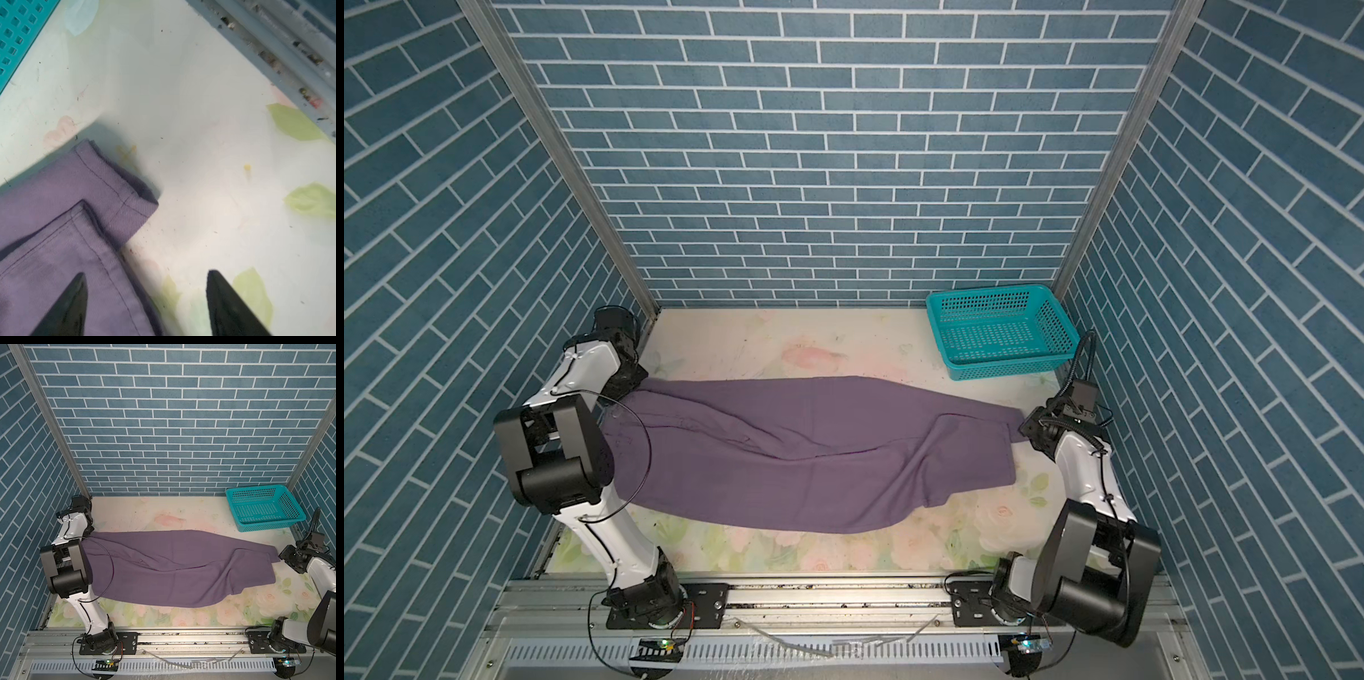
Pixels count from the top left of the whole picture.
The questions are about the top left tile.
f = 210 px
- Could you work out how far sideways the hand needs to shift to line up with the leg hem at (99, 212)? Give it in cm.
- Left: 3.8 cm
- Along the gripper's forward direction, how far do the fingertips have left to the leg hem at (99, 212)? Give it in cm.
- 8.3 cm
